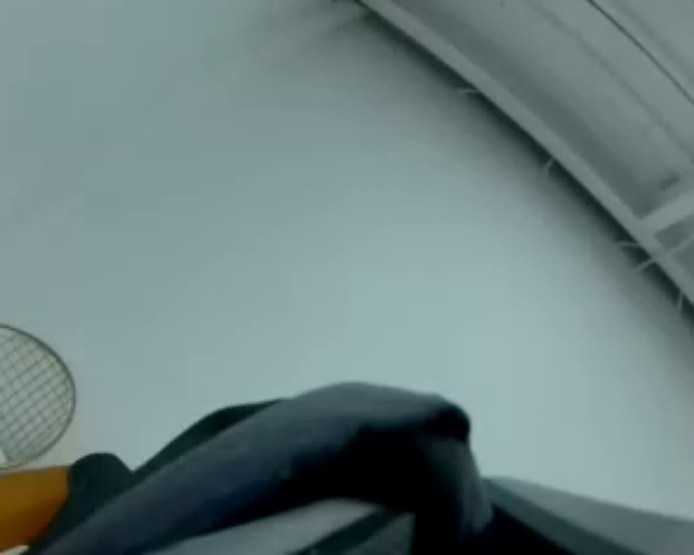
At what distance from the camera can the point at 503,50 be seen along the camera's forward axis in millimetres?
1451

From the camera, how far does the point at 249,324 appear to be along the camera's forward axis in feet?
3.843

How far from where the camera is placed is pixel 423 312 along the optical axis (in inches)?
49.71

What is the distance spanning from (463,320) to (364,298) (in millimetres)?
383

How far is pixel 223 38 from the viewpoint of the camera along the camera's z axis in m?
1.367

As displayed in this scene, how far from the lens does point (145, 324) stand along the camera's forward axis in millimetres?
1126

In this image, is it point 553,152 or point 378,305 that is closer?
point 378,305

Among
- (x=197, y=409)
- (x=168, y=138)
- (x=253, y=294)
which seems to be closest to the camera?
(x=197, y=409)

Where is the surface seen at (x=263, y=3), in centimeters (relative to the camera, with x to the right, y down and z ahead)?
(-40.9, -116.6, 137.1)

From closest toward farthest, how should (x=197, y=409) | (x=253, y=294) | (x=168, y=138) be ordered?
(x=197, y=409)
(x=253, y=294)
(x=168, y=138)

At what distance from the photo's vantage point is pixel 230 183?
1333 millimetres

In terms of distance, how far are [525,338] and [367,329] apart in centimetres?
64.0

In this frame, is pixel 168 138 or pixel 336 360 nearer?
pixel 336 360

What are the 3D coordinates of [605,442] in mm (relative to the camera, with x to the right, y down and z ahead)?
(1063, 706, 1144)

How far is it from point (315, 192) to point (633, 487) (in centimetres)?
186.9

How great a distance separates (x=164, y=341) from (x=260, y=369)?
1.065 ft

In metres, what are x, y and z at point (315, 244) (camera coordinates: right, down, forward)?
(-0.115, -0.119, 1.299)

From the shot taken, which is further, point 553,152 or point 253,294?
point 553,152

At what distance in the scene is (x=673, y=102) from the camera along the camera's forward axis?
1009mm

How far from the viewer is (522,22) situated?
1294 millimetres

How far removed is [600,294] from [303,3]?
2.006 meters

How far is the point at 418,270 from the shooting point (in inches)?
51.95

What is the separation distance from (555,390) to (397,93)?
153.6 cm
